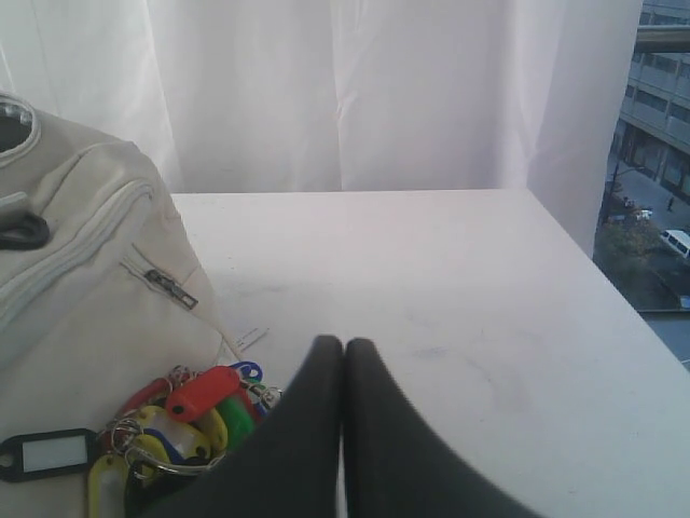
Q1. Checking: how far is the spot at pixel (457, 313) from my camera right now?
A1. 47.7cm

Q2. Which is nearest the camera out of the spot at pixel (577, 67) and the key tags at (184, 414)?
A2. the key tags at (184, 414)

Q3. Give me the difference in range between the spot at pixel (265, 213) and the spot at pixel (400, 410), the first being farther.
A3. 61.2cm

